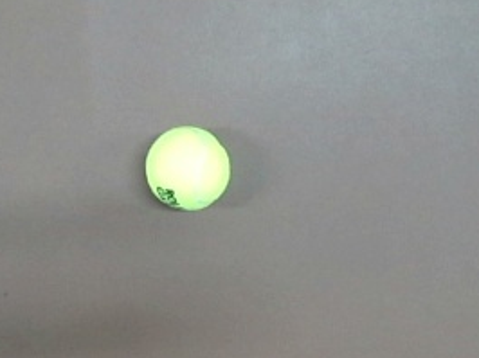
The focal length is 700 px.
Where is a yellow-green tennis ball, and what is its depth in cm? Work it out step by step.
Location: (188, 161)
Endpoints: (146, 168), (229, 168)
Size in pixels = 229 - 146 = 83 px
Actual size ≈ 6.6 cm
Distance = focal length * actual size / size in pixels = 700 * 6.6 / 83 = 55.7 cm
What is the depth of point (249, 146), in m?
0.595
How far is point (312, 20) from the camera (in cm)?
57.2
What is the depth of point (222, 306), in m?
0.625
